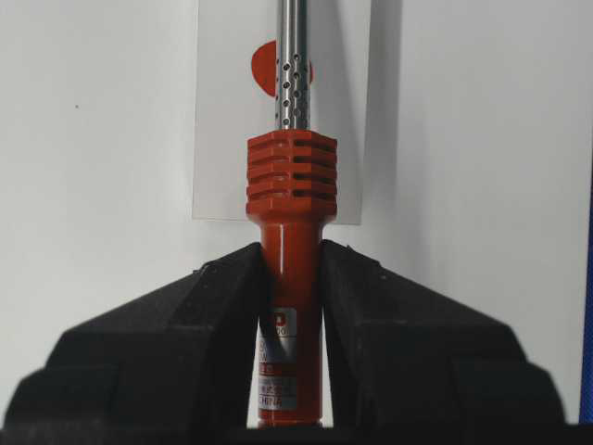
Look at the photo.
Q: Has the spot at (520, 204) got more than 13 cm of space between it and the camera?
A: yes
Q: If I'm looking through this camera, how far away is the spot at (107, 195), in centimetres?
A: 21.1 cm
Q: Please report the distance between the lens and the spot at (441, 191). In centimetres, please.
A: 21.9 cm
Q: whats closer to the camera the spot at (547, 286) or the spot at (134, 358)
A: the spot at (134, 358)
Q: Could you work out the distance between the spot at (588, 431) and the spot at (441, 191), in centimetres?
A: 15.6 cm
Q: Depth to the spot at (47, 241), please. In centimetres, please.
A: 21.1 cm
